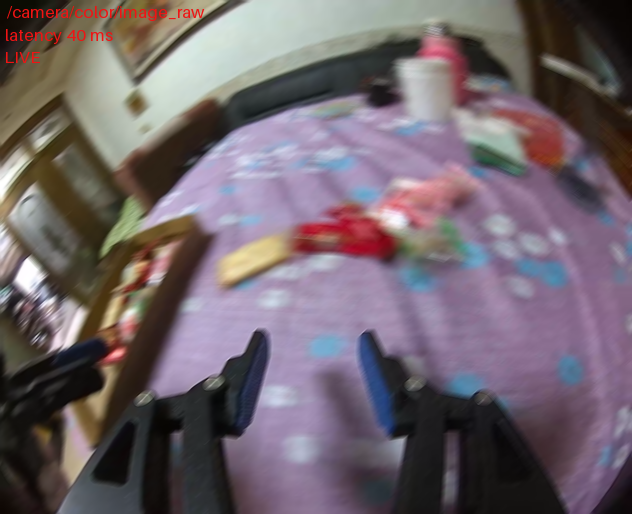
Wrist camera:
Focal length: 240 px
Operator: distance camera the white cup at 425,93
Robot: roughly 10.2in
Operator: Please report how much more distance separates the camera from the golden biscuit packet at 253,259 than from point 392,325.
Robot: roughly 3.0in
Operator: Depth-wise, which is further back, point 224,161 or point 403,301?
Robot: point 224,161
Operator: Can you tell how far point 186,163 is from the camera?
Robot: roughly 47.5in
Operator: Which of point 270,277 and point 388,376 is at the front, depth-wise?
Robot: point 388,376
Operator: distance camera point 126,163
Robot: roughly 37.4in
